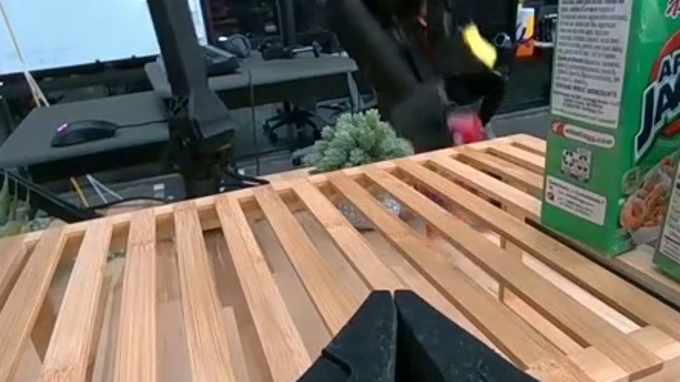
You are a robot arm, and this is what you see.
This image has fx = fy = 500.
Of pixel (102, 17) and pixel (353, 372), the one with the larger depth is pixel (102, 17).
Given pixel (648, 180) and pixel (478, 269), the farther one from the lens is pixel (478, 269).
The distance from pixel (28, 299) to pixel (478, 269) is 22.1 cm.
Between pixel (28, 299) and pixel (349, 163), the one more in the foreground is pixel (28, 299).
